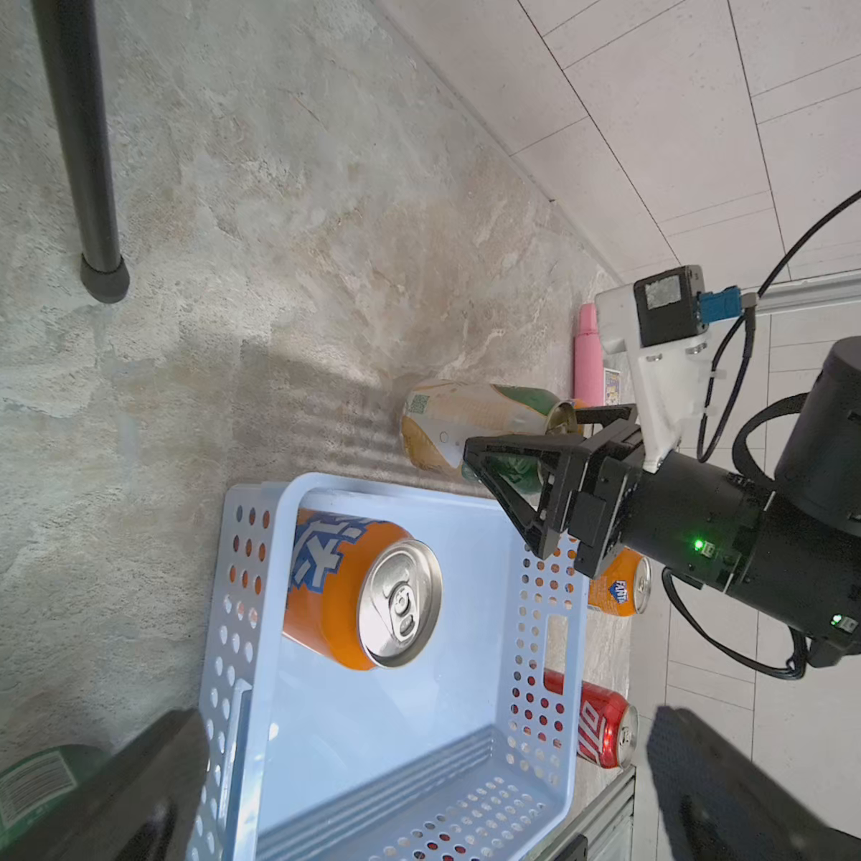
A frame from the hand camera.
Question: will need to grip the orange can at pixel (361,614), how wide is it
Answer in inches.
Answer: 3 inches

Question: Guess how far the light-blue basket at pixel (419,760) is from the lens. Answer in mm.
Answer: 397 millimeters

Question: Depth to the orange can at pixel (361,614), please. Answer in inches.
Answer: 8 inches

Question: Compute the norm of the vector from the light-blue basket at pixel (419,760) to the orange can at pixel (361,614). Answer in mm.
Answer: 263 millimeters

